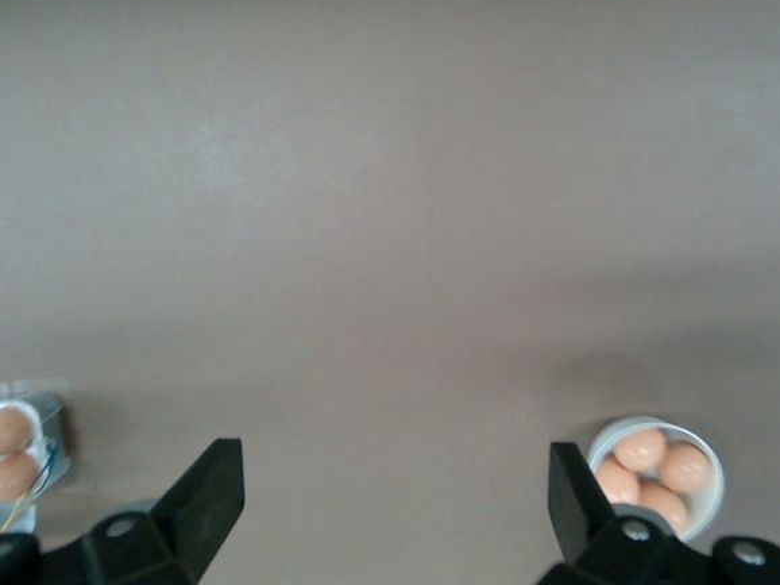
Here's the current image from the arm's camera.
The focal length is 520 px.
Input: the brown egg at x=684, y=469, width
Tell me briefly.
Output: The brown egg at x=684, y=469 is roughly 4cm across.
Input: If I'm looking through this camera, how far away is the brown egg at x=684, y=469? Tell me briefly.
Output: The range from the camera to the brown egg at x=684, y=469 is 47cm.
